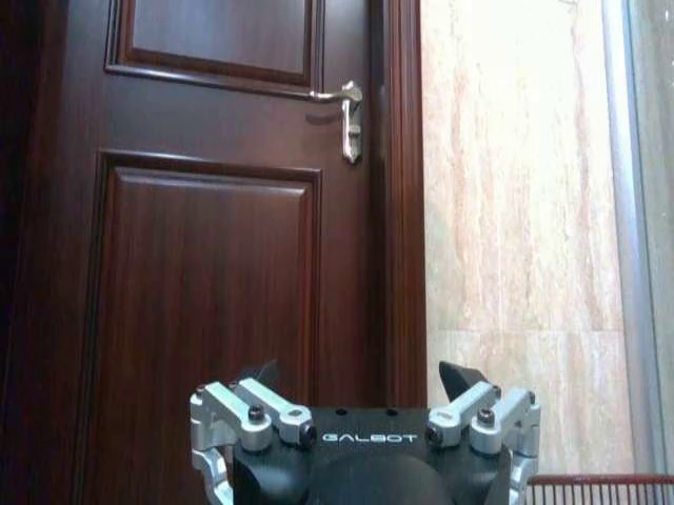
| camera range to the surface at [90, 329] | 615 millimetres |
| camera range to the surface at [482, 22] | 764 millimetres |
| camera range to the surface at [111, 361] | 619 millimetres |
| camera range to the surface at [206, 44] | 719 millimetres |
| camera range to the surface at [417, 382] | 618 millimetres |
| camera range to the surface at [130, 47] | 682 millimetres |
